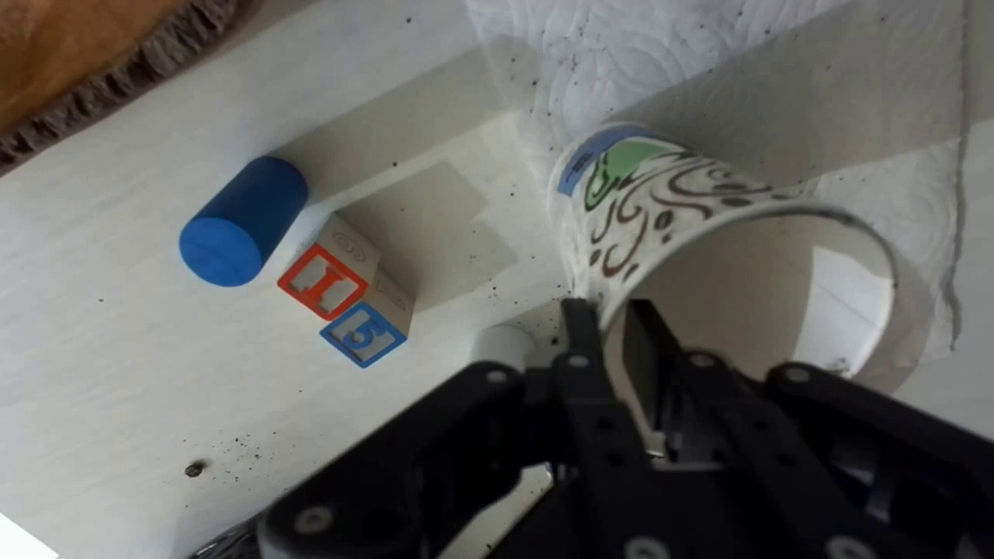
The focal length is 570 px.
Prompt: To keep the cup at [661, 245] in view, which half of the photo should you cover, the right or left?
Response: left

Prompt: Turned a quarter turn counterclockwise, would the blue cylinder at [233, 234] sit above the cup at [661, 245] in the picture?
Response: no

